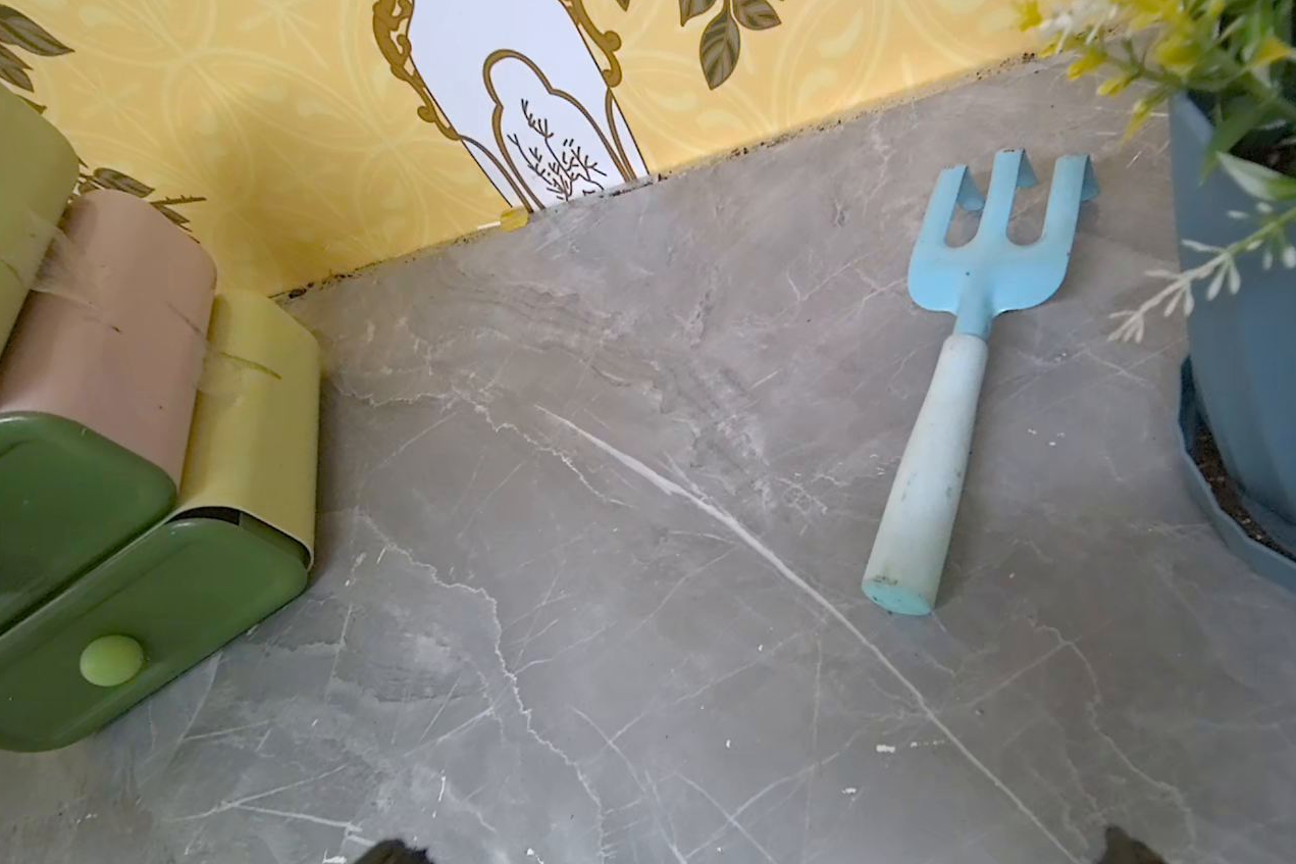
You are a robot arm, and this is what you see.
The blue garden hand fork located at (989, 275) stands 3.0 cm high.
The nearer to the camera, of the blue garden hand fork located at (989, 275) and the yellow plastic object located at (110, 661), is the blue garden hand fork.
